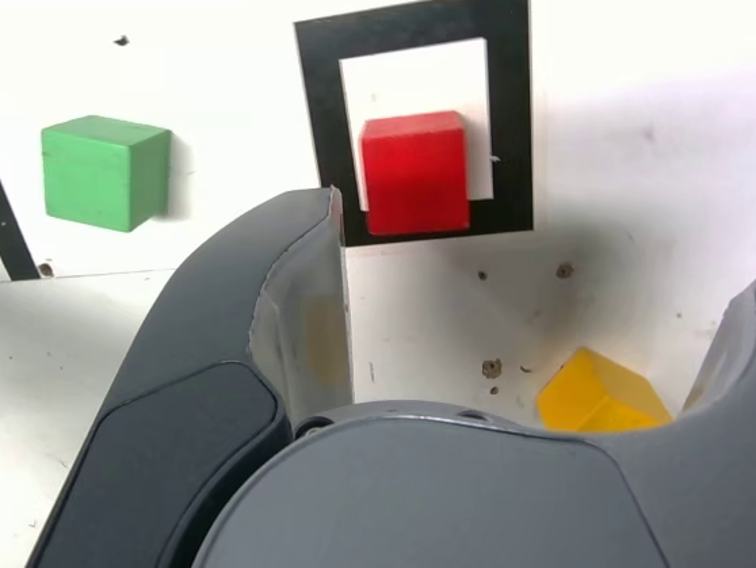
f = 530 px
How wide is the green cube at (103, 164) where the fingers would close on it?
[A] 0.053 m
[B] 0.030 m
A
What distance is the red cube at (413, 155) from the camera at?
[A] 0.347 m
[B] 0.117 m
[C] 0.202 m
C
